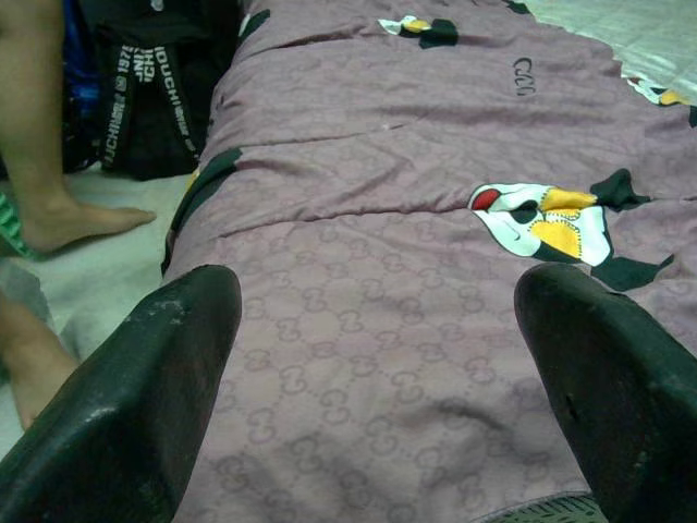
Query: what is distance of the spot at (x=522, y=453) to the camera
Measure in centimetres. Reply in plain English.
Result: The depth at the spot at (x=522, y=453) is 19.8cm.
Query: Find the depth of the spot at (x=260, y=232). Measure in centimetres. Reply in plain English.
Result: Relative to the camera, the spot at (x=260, y=232) sits at a depth of 30.8cm.
Query: Does the spot at (x=398, y=36) sit beyond the 93cm mark from the camera? (Y/N)
Result: N
Query: Would you say the spot at (x=560, y=421) or the spot at (x=247, y=440) is farther from the camera? Reply in plain English.
Result: In this photo, of the spot at (x=560, y=421) and the spot at (x=247, y=440), the more distant one is the spot at (x=247, y=440).
Query: camera to the spot at (x=398, y=171) distance pls
Measure in centimetres. Reply in plain English.
Result: The z-distance from the camera to the spot at (x=398, y=171) is 35.6cm.
Query: Is the spot at (x=229, y=260) less than 60cm out from the lens? (Y/N)
Result: Y
